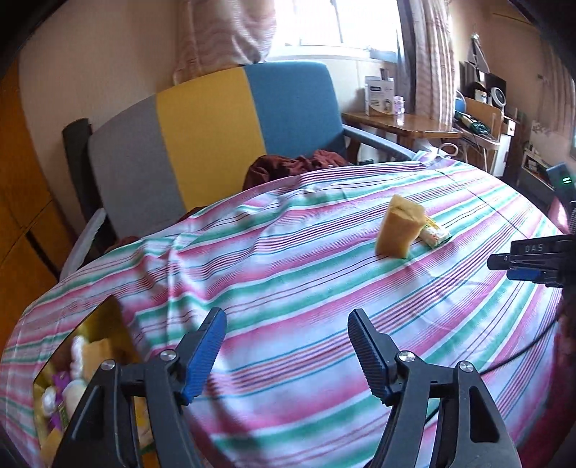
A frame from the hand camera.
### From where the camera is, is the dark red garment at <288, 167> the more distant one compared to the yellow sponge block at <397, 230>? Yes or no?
yes

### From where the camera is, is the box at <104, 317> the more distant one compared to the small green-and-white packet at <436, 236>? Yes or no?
no

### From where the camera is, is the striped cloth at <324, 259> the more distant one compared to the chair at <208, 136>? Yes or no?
no

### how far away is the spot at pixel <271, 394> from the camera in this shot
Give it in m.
0.18 m

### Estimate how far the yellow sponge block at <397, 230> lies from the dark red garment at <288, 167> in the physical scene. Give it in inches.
16 in

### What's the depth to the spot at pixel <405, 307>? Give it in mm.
229 mm

